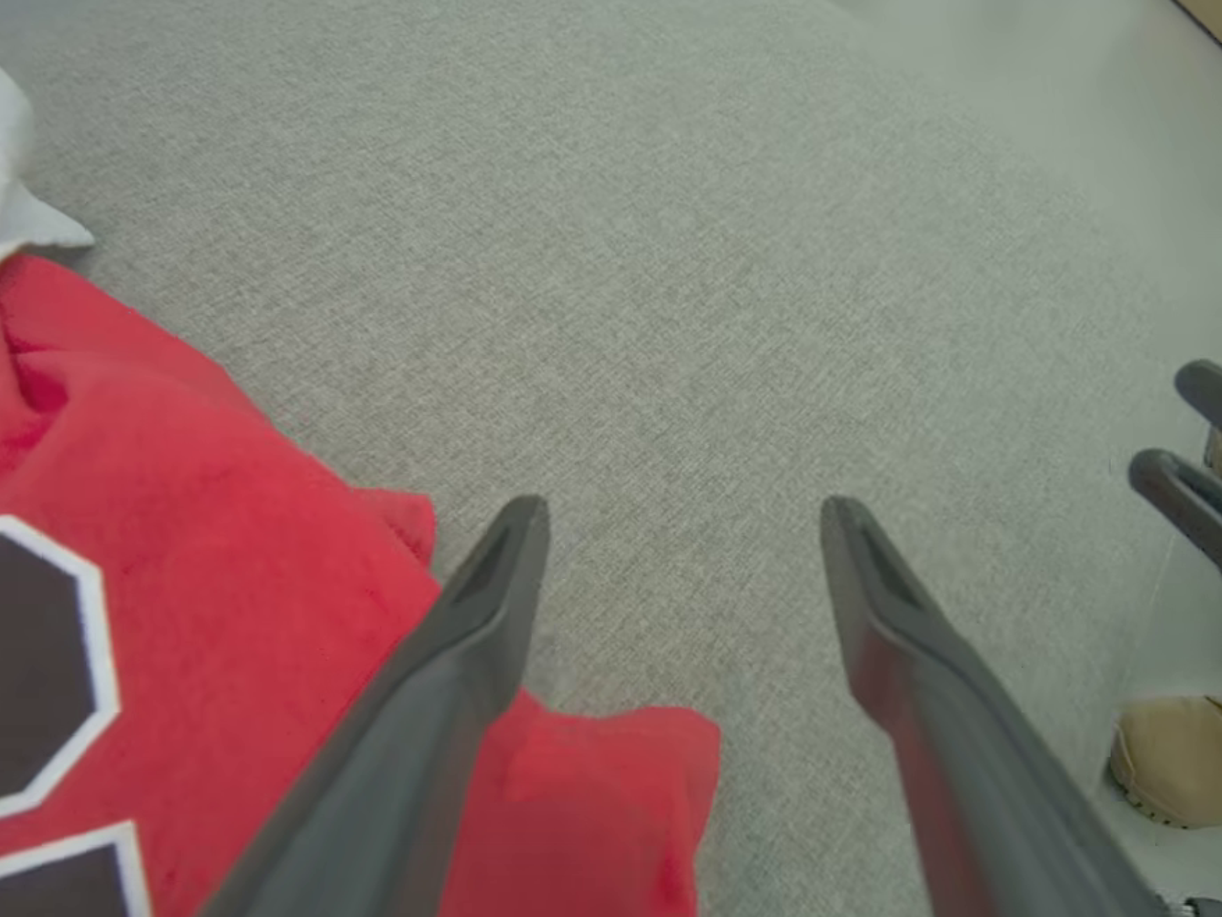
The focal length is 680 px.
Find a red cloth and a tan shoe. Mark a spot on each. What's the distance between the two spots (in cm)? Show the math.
Red cloth: at (92, 436), depth ≈ 11.4 cm
Tan shoe: at (1194, 770), depth ≈ 55.3 cm
Gap in the image plane ≈ 59.7 cm
Depth gap = 55.3 − 11.4 = 43.9 cm
Total distance = √(gap in the image plane² + depth gap²) = √(59.7² + 43.9²) = 74.1 cm
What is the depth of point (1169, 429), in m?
0.310
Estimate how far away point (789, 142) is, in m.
0.306
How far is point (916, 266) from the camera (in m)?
0.289
